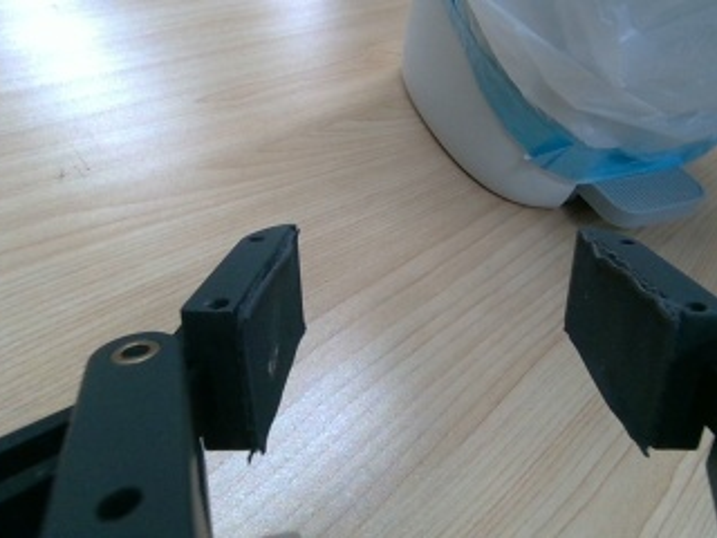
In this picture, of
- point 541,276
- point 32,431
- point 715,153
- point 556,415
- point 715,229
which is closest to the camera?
point 32,431

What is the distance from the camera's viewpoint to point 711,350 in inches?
2.76

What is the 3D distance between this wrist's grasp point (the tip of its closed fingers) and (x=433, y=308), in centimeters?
11.0

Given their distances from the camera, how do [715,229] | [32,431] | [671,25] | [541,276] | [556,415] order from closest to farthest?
[32,431] < [671,25] < [556,415] < [541,276] < [715,229]

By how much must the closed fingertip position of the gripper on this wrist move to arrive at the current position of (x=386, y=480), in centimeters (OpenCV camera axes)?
(-1.1, 7.2, 5.9)

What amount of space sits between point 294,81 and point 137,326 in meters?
0.192

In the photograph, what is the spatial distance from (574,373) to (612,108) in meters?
0.114

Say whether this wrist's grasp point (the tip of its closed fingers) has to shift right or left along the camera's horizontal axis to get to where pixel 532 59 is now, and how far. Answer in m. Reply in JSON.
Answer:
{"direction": "right", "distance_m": 0.049}

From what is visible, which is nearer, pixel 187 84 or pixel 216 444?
pixel 216 444

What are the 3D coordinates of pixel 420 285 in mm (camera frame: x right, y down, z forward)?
(29, 8, 225)

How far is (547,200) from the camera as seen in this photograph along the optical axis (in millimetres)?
261

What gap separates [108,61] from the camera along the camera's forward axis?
0.303m

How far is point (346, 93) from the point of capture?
31.7 centimetres

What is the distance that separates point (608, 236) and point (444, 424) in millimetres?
111

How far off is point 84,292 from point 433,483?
0.505ft

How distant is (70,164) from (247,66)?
128mm

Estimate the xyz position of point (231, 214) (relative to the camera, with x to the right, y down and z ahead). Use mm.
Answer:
(-60, -26, 239)

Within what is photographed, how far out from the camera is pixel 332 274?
22.3 cm

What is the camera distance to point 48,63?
294 mm

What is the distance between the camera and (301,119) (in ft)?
0.958

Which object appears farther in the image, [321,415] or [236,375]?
[321,415]

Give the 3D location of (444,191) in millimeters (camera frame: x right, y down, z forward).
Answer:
(49, -43, 269)

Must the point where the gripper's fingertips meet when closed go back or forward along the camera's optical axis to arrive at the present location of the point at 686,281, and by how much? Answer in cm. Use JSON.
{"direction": "back", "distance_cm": 3.2}

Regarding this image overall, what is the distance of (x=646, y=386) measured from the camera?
0.078 m

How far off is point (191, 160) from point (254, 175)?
3.3 centimetres

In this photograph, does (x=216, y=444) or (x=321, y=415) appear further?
(x=321, y=415)

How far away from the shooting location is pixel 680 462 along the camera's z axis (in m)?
0.183
